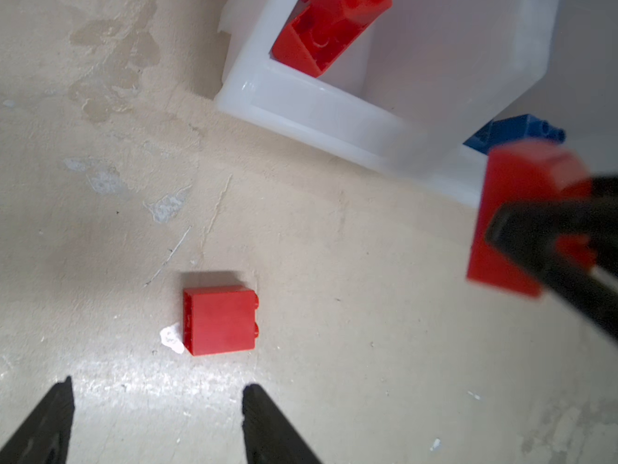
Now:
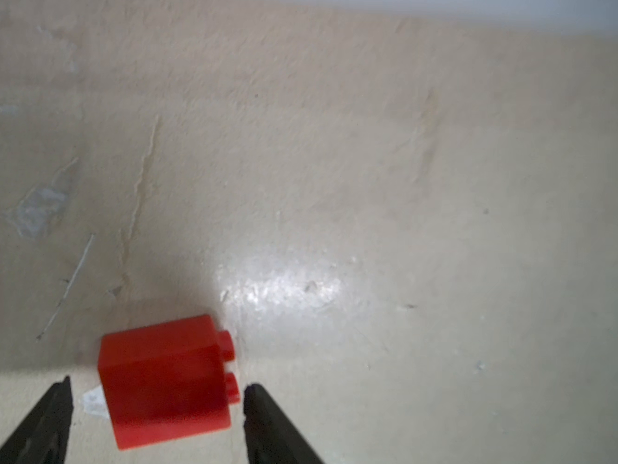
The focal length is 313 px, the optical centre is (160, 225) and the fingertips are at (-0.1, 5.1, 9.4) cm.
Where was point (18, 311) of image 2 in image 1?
[140, 264]
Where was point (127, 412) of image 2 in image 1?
[195, 334]
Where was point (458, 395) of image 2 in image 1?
[363, 363]
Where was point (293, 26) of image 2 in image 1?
[290, 150]
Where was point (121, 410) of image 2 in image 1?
[192, 333]
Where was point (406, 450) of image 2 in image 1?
[340, 401]
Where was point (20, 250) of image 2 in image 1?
[151, 227]
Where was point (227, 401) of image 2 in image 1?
[252, 336]
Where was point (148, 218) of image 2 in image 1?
[218, 224]
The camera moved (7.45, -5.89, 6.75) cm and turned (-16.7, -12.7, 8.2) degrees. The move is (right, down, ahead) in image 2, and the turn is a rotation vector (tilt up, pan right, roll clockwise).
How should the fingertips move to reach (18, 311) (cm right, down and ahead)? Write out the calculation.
Match in image 1: (140, 264)
Lens distortion: small
Without the rotation = (140, 264) rotated by (16.7, 12.7, -8.2) degrees = (209, 169)
Shift in x = 209 - 18 = 191 px
Pixels from centre = 209 - 160 = 49 px
Depth = (focal length * move right - pixels from centre * move ahead) / shift = (313 * 7.45 - 49 * 6.75) / 191 = (2331.85 - 330.75) / 191 = 2001.1 / 191 = 10.5 cm
Right of the camera ~ -4.8 cm
Down from the camera ~ 2.7 cm
Offset = (right, down, depth) - fingertips = (-4.8, 2.7, 10.5) - (-0.1, 5.1, 9.4) = (-4.7, -2.4, 1.1) cm
Would closing now pinch that exact spot? no
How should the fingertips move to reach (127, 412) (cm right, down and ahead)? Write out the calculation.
Match in image 1: (195, 334)
Lens distortion: small
Without the rotation = (195, 334) rotated by (16.7, 12.7, -8.2) degrees = (274, 231)
Shift in y = 231 - 412 = -181 px
Pixels from centre = 231 - 225 = 6 px
Depth = (focal length * move down - pixels from centre * move ahead) / shift = (313 * (-5.89) - 6 * 6.75) / (-181) = (-1843.57 - 40.5) / (-181) = -1884.07 / (-181) = 10.4 cm
Right of the camera ~ -1.1 cm
Down from the camera ~ 5.8 cm
Offset = (right, down, depth) - fingertips = (-1.1, 5.8, 10.4) - (-0.1, 5.1, 9.4) = (-1.0, 0.7, 1.0) cm
Would closing now pinch that exact spot? maybe
